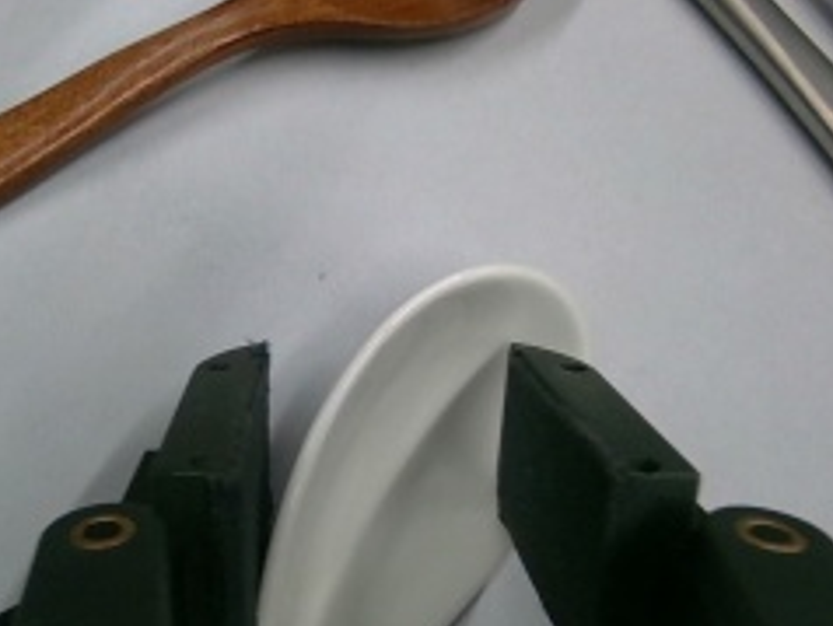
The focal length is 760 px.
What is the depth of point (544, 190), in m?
0.14
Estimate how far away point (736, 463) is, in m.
0.12
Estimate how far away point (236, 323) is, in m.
0.12
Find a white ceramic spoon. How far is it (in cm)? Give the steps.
Location: (390, 540)
Edges: (287, 489), (497, 565)
Apparent size = √((497 - 287)² + (565 - 489)²) = 223 px
Actual size ≈ 2.9 cm
Depth = focal length · actual size / apparent size = 760 · 2.9 / 223 = 9.9 cm
